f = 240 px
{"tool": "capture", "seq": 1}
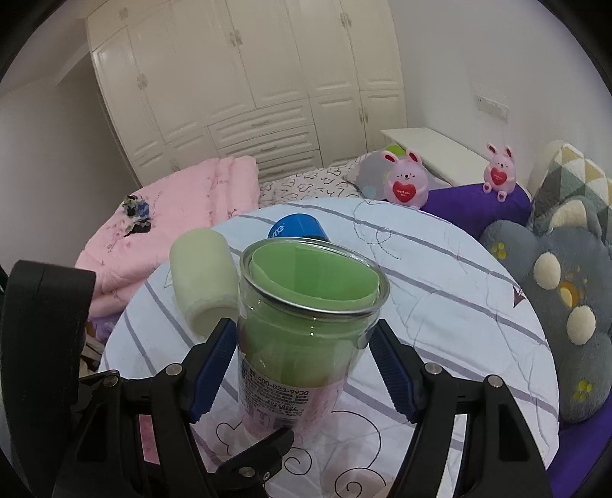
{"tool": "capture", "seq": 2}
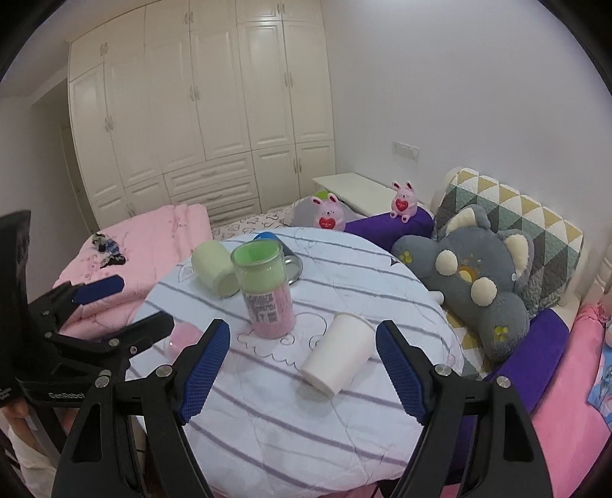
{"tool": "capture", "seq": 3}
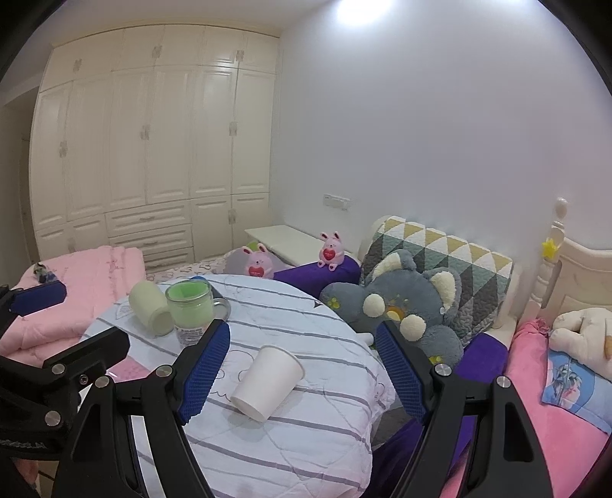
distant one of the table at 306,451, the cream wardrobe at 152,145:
The cream wardrobe.
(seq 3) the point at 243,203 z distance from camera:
211.8 centimetres.
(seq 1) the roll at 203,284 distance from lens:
20.3 centimetres.
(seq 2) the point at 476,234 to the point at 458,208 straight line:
19.9 centimetres.
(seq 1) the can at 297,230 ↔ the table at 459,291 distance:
17.8 centimetres.
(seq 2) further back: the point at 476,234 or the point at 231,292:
The point at 476,234.
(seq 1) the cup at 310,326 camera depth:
8.2 centimetres.
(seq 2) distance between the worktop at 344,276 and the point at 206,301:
25.9 centimetres.
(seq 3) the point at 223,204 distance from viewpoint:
201.5 centimetres.
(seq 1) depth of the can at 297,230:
22.7 centimetres.
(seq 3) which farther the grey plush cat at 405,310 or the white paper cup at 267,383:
The grey plush cat.
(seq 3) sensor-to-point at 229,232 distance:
214.0 centimetres.
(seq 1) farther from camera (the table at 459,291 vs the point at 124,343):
The point at 124,343.
